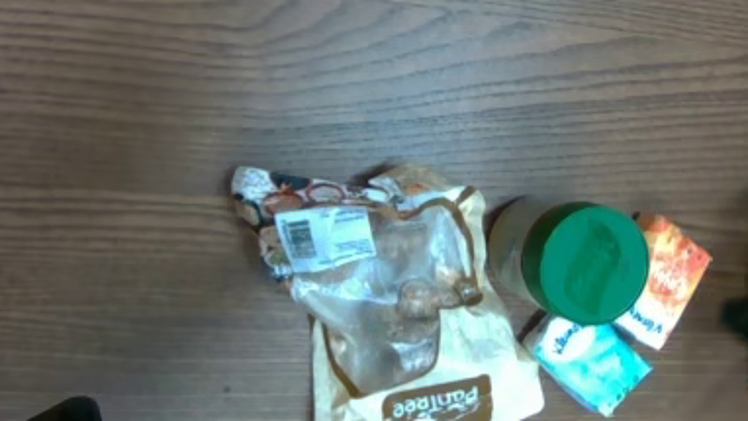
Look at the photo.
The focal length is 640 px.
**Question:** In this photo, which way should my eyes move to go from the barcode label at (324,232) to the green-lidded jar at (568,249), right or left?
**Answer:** right

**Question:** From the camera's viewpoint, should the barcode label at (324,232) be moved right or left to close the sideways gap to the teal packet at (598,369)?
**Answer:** right

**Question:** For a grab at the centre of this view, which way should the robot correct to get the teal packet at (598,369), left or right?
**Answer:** right

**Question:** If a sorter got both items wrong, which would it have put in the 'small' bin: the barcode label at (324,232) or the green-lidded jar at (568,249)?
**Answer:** the green-lidded jar

